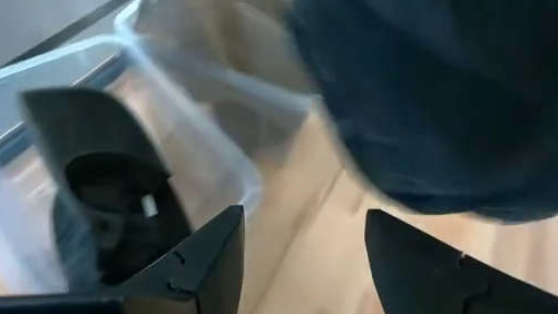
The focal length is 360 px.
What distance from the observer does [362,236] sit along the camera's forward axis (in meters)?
0.484

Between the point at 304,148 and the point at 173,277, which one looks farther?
the point at 304,148

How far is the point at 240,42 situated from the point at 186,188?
0.650 ft

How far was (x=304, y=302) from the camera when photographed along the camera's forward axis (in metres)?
0.421

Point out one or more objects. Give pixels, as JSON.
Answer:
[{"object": "hat", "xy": [441, 79]}]

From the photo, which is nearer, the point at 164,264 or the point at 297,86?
the point at 164,264

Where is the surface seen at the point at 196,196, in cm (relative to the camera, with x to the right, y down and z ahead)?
(-10.8, 5.2, 47.1)

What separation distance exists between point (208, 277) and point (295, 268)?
1.300 ft

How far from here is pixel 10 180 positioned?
1.425 ft

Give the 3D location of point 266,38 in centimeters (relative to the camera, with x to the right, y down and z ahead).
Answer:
(-1.4, -13.7, 41.8)

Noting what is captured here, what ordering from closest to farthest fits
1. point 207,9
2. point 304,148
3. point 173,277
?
1. point 173,277
2. point 207,9
3. point 304,148

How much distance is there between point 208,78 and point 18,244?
0.908 feet

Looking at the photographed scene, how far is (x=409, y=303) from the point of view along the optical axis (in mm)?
80

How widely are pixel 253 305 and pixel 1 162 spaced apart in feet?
1.158

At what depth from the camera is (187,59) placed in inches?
16.69

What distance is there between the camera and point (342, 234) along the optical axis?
48.1 centimetres

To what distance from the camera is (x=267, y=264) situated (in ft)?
1.444

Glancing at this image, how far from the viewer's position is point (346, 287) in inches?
17.34
